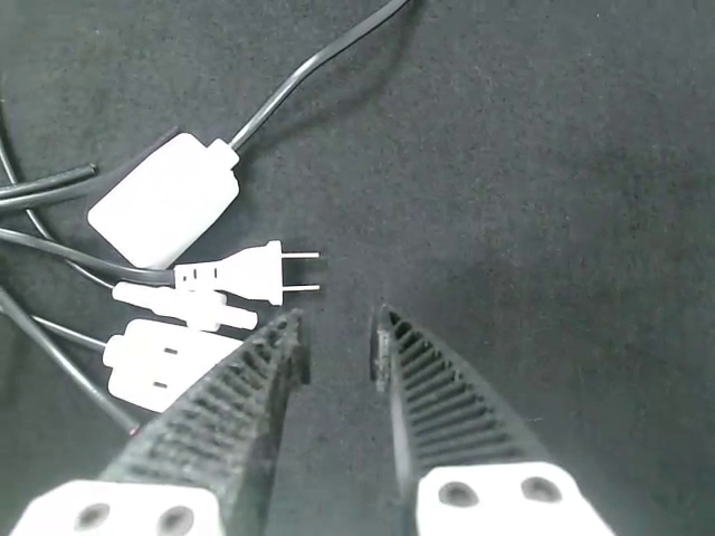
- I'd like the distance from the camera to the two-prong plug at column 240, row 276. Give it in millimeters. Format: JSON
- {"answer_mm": 183}
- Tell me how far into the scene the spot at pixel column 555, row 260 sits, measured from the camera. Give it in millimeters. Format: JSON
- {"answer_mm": 203}
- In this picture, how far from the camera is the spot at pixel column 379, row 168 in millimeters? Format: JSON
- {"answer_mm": 207}
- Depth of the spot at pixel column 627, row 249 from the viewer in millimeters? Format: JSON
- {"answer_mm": 205}
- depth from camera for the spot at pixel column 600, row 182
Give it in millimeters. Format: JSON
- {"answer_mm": 209}
